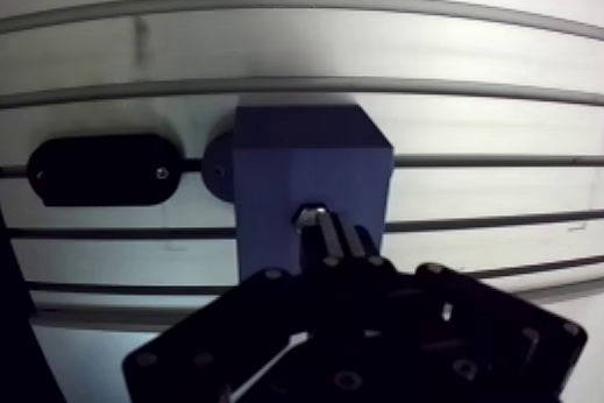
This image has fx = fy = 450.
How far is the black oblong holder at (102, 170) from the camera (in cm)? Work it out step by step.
Physical size ~ 4.3 cm
Edge pixels: (105, 136), (105, 205)
Size in pixels = 205 - 136 = 69 px
Distance from the camera = focal length * physical size / size in pixels = 450 * 4.3 / 69 = 28.0 cm
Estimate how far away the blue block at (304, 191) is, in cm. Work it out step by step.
Physical size ~ 7.3 cm
Edge pixels: (235, 193), (388, 190)
Size in pixels = sqrt((388 - 235)**2 + (193 - 190)**2) = 153 px
Distance from the camera = focal length * physical size / size in pixels = 450 * 7.3 / 153 = 21.5 cm
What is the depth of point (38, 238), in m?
0.30
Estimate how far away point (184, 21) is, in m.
0.24
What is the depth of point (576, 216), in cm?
30.3
